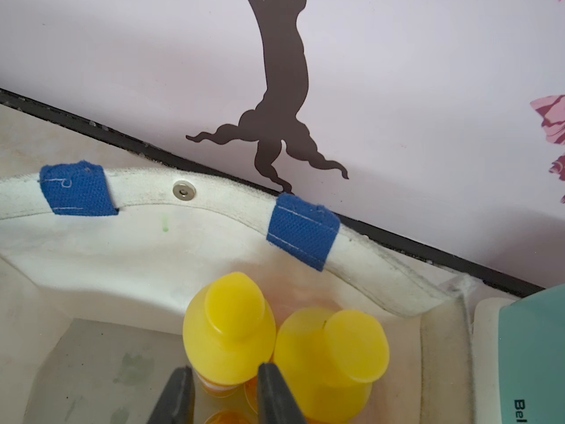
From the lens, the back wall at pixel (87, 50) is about 391 mm away.
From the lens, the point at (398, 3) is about 298 mm away.
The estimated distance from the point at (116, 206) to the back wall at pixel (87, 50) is 346 mm.
